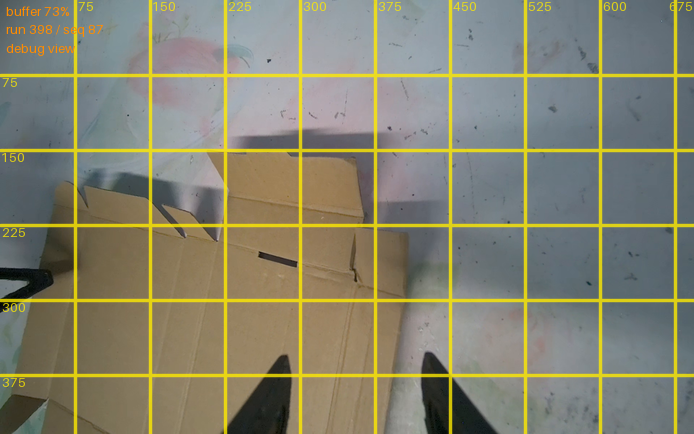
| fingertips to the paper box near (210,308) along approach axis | 103mm |
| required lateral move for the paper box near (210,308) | Left |
